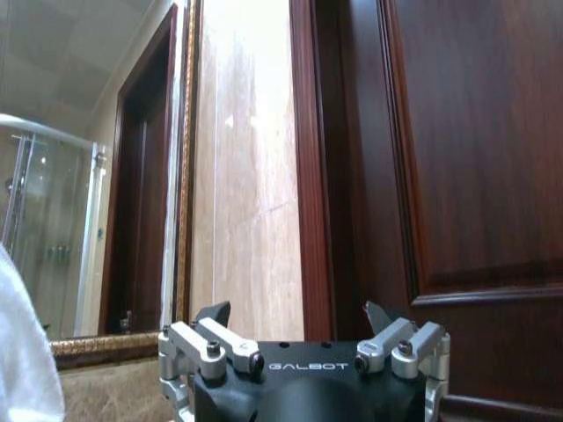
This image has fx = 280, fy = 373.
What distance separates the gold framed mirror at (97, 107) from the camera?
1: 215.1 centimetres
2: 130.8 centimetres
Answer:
1: 215.1 centimetres
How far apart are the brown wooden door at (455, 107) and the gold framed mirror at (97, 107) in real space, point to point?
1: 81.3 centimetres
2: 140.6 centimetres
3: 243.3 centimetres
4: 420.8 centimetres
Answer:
3: 243.3 centimetres
